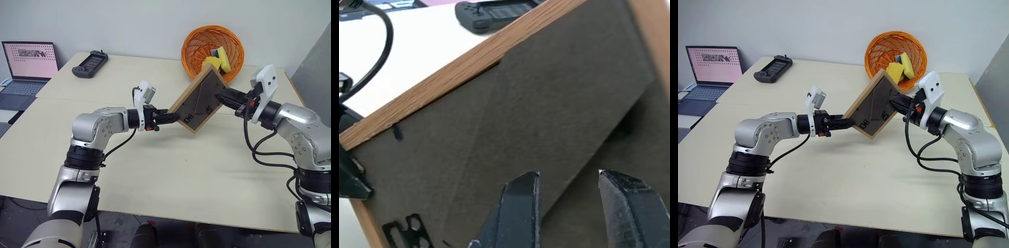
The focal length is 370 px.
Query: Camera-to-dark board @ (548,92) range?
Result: 13.1cm.
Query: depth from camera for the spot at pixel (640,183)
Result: 8.2cm.
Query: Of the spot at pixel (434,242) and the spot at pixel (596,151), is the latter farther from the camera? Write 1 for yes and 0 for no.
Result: 0
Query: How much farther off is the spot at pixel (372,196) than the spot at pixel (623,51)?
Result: 7.2cm.
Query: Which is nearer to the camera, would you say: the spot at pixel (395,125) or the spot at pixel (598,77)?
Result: The spot at pixel (598,77).
